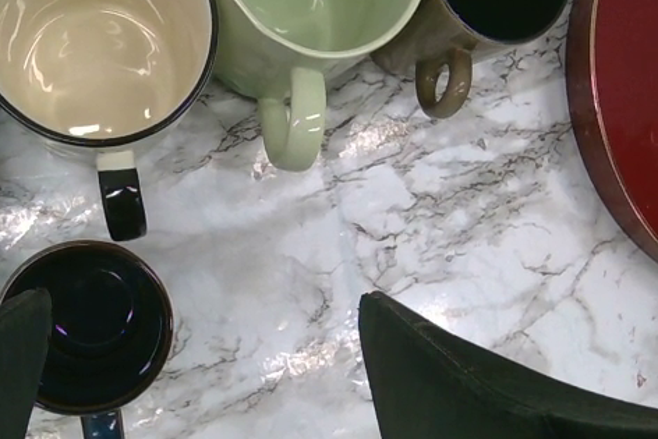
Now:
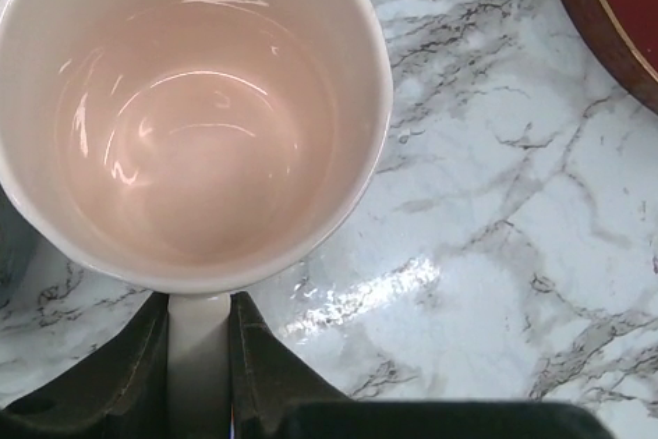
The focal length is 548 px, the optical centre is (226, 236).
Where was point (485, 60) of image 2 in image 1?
[519, 201]
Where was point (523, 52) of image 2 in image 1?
[549, 197]
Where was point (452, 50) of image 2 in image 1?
[494, 191]
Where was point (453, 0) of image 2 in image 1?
[499, 151]
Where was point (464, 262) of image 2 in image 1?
hidden
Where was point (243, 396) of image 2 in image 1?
on the gripper
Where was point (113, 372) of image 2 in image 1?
on the gripper
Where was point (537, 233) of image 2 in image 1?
[546, 344]
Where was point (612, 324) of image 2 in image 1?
hidden
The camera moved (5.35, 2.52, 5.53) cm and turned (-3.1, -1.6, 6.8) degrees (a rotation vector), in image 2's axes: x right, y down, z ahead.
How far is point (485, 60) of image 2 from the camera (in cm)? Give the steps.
In image 1: (519, 201)
Lens distortion: small
Corrected for the turn = (519, 201) rotated by (3.1, 1.6, -6.8) degrees = (533, 134)
Shift in y = 134 - 60 = 74 px
Pixels from centre = 134 - 236 = -102 px
Depth = (focal length * move down - pixels from centre * move ahead) / shift = (548 * 2.52 - (-102) * 5.53) / 74 = (1380.96 - (-564.06)) / 74 = 1945.02 / 74 = 26.3 cm
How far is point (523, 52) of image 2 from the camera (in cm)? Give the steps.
In image 1: (549, 197)
Lens distortion: small
Corrected for the turn = (549, 197) rotated by (3.1, 1.6, -6.8) degrees = (564, 126)
Shift in y = 126 - 52 = 74 px
Pixels from centre = 126 - 236 = -110 px
Depth = (focal length * move down - pixels from centre * move ahead) / shift = (548 * 2.52 - (-110) * 5.53) / 74 = (1380.96 - (-608.3)) / 74 = 1989.26 / 74 = 26.9 cm
